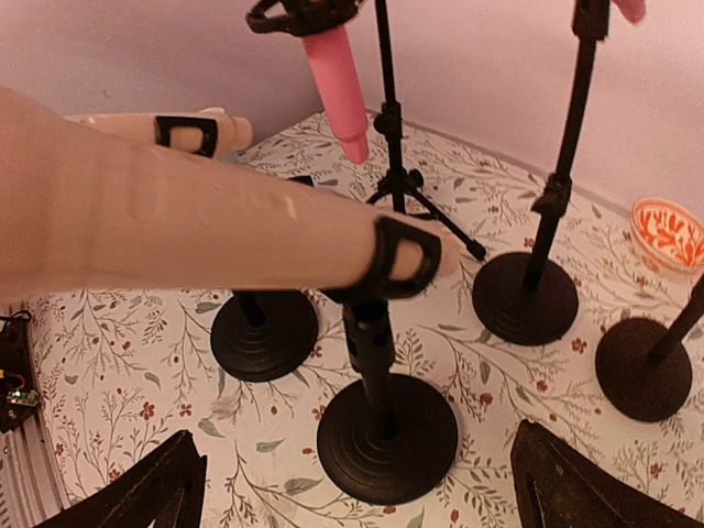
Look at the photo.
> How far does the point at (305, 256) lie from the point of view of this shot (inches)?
~4.0 inches
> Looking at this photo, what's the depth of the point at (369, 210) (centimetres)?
~12.6 centimetres
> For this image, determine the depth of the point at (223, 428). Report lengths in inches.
~11.8 inches
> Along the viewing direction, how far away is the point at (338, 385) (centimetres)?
~32.1 centimetres
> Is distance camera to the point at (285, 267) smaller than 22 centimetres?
Yes
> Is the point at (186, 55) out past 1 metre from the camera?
No
